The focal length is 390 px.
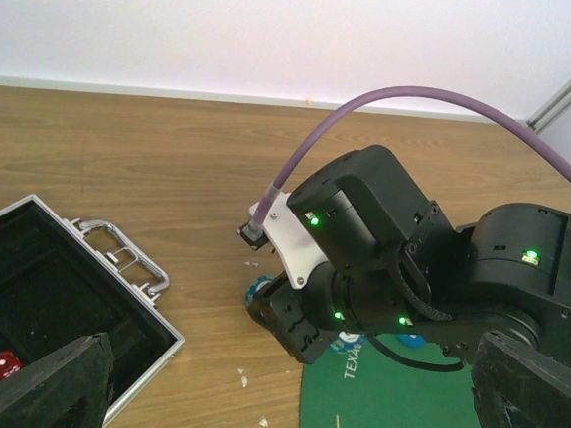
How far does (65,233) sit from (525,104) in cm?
84.5

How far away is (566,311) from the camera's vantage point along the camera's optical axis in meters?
0.16

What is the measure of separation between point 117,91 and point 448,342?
0.50m

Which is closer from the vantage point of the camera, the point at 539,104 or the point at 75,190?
the point at 75,190

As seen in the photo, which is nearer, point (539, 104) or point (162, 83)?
point (162, 83)

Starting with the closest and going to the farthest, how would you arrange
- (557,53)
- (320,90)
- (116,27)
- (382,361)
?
(382,361) → (116,27) → (320,90) → (557,53)

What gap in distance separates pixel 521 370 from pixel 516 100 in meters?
0.84

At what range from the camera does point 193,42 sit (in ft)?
1.68

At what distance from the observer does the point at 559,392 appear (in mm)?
66

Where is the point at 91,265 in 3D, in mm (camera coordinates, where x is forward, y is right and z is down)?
(350, -175, 47)

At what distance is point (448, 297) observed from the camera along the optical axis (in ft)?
0.66

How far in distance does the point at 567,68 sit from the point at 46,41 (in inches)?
33.49

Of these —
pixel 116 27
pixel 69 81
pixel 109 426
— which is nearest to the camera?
pixel 109 426

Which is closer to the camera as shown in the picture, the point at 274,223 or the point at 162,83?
the point at 274,223

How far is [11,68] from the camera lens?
48.7 cm

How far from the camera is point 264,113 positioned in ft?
1.90

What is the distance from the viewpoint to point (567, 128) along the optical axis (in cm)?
77.4

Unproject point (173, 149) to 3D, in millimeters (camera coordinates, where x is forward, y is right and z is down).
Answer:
(491, -141, -81)

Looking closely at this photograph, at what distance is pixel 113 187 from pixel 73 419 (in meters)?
0.39

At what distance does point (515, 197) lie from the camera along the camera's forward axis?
638 mm

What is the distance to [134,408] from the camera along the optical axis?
0.32 meters

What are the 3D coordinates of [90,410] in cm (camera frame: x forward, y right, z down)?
(8.4, -4.3, 4.3)

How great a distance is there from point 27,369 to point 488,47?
0.74 m
